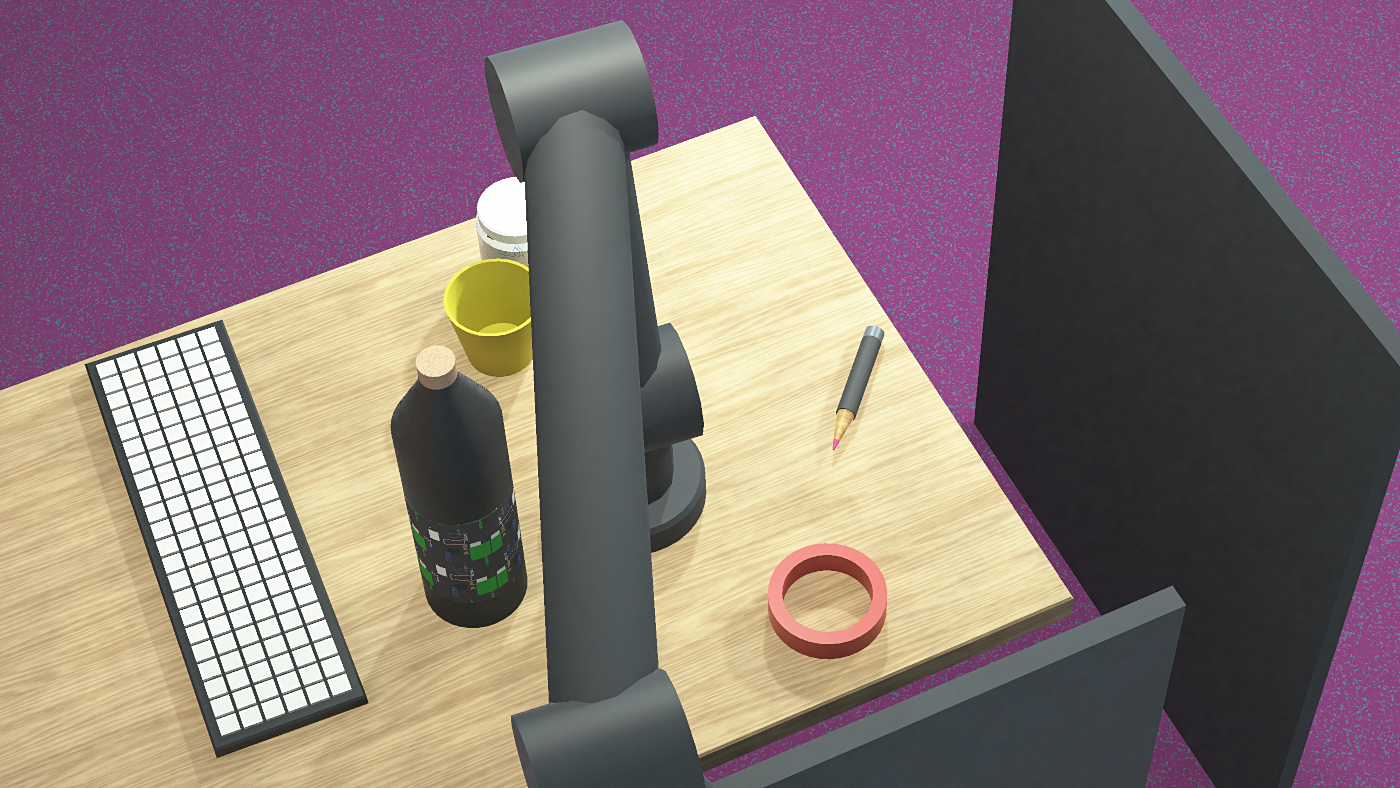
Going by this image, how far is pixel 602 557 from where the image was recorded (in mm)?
1770

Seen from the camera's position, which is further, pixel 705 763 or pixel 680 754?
pixel 705 763

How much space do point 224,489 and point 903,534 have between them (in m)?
0.591

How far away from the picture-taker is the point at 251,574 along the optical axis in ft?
7.194

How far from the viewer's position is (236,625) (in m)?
2.162

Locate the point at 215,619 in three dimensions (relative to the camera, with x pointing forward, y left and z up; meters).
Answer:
(2.166, 0.407, -0.189)

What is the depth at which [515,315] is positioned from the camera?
7.728 ft

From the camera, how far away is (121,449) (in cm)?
228.0

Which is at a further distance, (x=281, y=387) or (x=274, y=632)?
(x=281, y=387)

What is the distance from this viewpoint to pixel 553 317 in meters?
1.852

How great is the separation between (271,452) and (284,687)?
0.800 ft

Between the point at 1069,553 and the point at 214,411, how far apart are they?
1.124 metres

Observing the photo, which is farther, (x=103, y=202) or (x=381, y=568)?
(x=103, y=202)

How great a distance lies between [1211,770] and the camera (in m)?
2.833

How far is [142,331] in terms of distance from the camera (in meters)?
3.273

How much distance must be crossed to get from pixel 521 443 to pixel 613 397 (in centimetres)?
47.5

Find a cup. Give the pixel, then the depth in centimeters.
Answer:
(492, 315), 235.8 centimeters

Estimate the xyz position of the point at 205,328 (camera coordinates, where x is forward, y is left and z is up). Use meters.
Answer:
(2.360, 0.452, 0.060)
